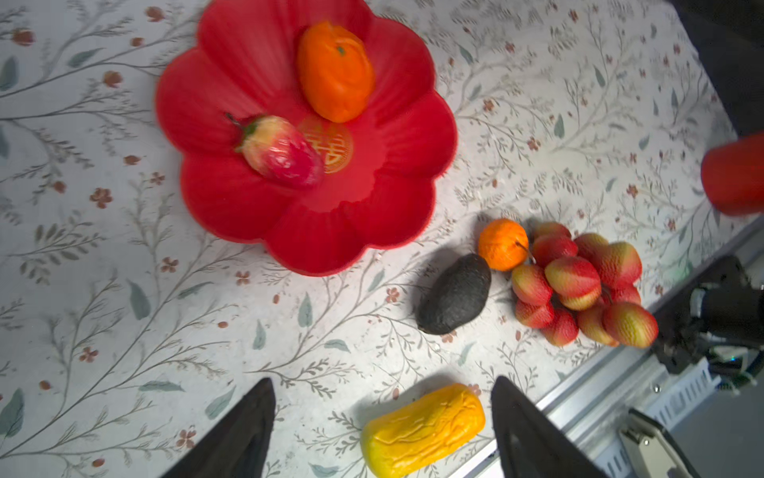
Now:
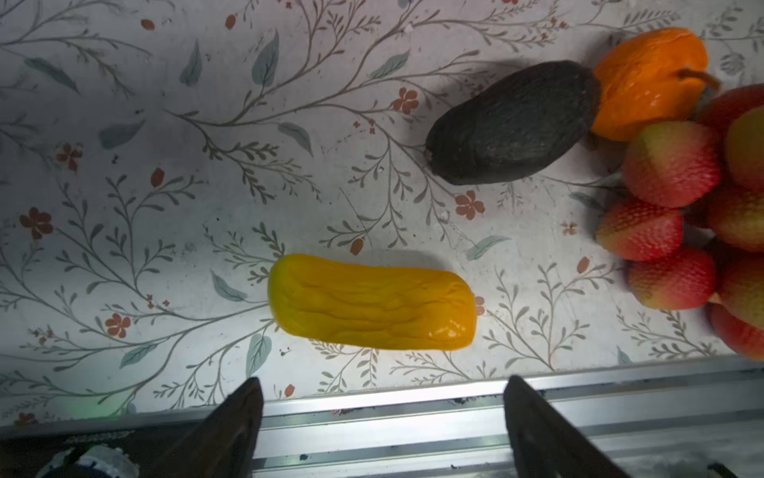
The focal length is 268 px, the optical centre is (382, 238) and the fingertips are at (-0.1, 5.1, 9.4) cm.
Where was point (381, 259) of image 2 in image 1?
[413, 393]
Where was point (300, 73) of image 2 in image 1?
[327, 308]
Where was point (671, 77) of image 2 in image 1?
[513, 246]
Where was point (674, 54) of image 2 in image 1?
[510, 236]
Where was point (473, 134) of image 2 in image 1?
[443, 316]
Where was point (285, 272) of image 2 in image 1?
[373, 442]
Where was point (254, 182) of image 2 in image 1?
[320, 388]
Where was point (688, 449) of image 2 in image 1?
[615, 407]
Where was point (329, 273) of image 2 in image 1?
[394, 426]
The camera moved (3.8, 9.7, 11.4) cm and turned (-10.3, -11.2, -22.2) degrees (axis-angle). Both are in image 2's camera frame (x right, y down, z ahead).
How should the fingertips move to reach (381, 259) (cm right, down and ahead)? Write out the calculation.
Match in image 1: (413, 393)
Lens distortion: small, but non-square pixels can throw off triangulation
Depth by eye ≈ 17.8 cm
Right of the camera = (x − centre x) × depth ÷ focal length = (381 − 382) × 17.8 ÷ 268 = -0.1 cm
Down from the camera = (y − centre y) × depth ÷ focal length = (259 − 238) × 17.8 ÷ 268 = 1.4 cm
From the fingertips = (right, down, depth) − fingertips = (-0.1, 1.4, 17.8) − (-0.1, 5.1, 9.4) = (0.0, -3.7, 8.4) cm
Between the fingers? no
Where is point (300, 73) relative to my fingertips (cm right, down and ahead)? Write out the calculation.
Match in image 1: (327, 308)
Lens distortion: small, but non-square pixels can throw off triangulation
Depth by eye ≈ 16.6 cm
Right of the camera ≈ -5.1 cm
Down from the camera ≈ -9.6 cm
From the fingertips = (right, down, depth) − fingertips = (-5.1, -9.6, 16.6) − (-0.1, 5.1, 9.4) = (-5.0, -14.7, 7.2) cm
Between the fingers? no
